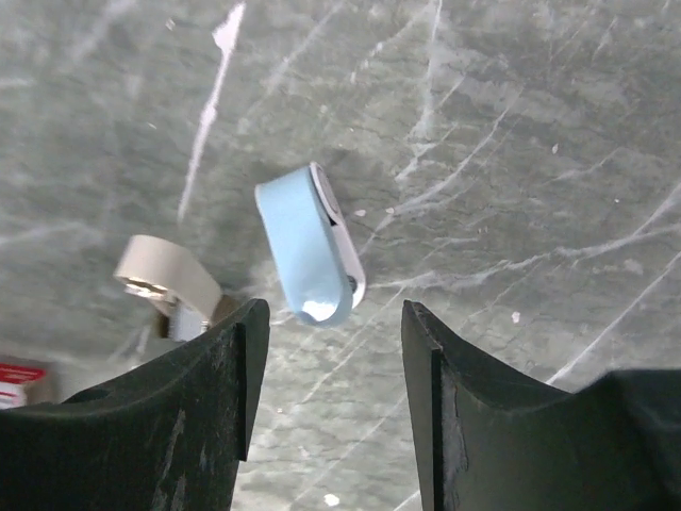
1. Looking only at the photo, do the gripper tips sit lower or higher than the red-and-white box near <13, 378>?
Higher.
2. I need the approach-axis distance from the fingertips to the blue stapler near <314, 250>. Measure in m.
0.028
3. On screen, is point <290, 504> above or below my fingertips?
Below.
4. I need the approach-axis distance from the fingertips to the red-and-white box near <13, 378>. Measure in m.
0.017
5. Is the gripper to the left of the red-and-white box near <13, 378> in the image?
No.
